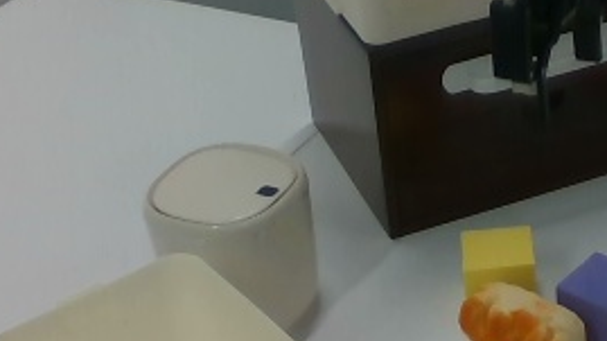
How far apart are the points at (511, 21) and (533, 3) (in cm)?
2.7
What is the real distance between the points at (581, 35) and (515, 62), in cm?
11.0
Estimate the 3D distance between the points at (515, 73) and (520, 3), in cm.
5.2
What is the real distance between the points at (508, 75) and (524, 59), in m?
0.019
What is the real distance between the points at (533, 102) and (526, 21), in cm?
7.1
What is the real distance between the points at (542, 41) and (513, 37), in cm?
3.3
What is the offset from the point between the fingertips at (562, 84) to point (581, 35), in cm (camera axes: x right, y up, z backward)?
1.6, 4.0, -2.2
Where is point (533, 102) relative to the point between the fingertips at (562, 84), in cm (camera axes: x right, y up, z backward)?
-2.6, -1.6, 5.1
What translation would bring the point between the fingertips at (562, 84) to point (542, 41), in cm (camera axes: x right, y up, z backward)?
-2.1, 2.7, 6.7
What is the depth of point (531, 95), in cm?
99.2
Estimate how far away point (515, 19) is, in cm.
94.6
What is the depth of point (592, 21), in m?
1.054
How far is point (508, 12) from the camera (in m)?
0.948
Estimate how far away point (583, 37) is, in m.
1.067
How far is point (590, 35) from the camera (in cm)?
106.2
